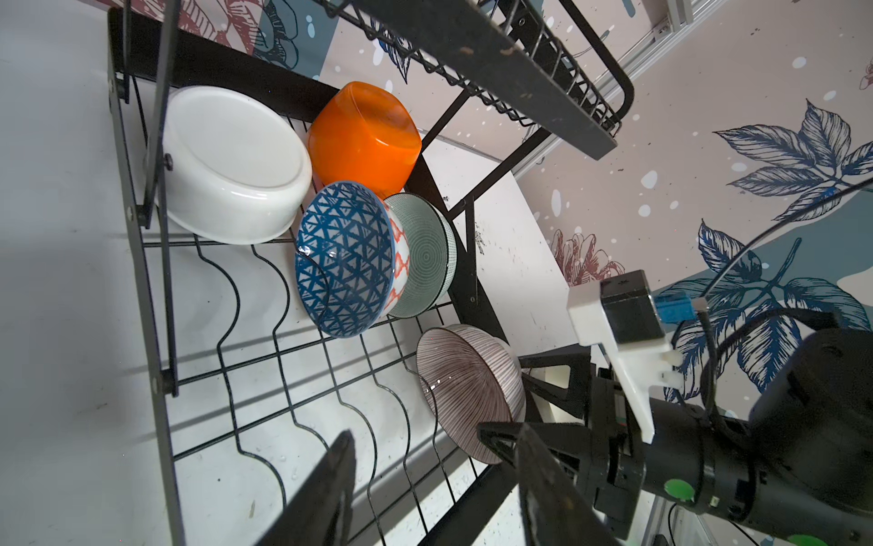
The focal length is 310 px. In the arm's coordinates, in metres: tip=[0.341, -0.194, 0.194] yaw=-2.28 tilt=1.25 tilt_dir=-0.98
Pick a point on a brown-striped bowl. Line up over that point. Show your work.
Brown-striped bowl: at (465, 387)
Going straight down, the gripper lands at: (261, 494)
Gap right in the image ≈ 0.147 m
Gap up in the image ≈ 0.083 m
Image right, in the arm's axes = (cos(yaw), sin(yaw)) = (cos(-2.28), sin(-2.28)) = (-0.651, -0.759)
Image up, in the arm's axes = (-sin(yaw), cos(yaw)) = (0.759, -0.651)
Move = gap right × image right + gap up × image up = 0.147 × (-0.651, -0.759) + 0.083 × (0.759, -0.651) = (-0.033, -0.166) m
Target = tip + move = (0.341, -0.194) + (-0.033, -0.166) = (0.308, -0.360) m
Length of the move = √((-0.033)² + (-0.166)²) = 0.169 m
Lined up to begin with (within 0.02 m)? 0.169 ≥ 0.02, so no
